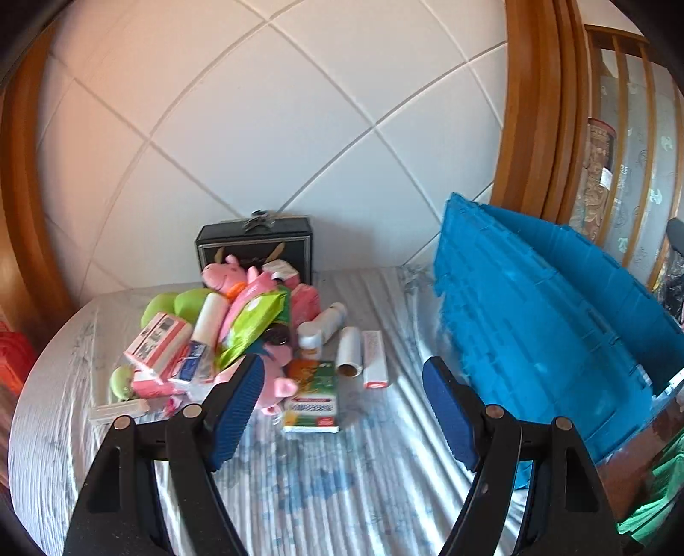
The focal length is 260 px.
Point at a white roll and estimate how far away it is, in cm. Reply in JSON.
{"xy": [351, 350], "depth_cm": 48.3}
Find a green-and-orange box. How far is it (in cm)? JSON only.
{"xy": [314, 396], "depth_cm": 41.2}
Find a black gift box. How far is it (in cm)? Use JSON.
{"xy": [254, 247], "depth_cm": 56.4}
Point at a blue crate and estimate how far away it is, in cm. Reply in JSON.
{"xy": [556, 325], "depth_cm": 21.7}
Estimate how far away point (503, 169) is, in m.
0.65
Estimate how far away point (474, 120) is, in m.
0.63
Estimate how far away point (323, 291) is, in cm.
70.4
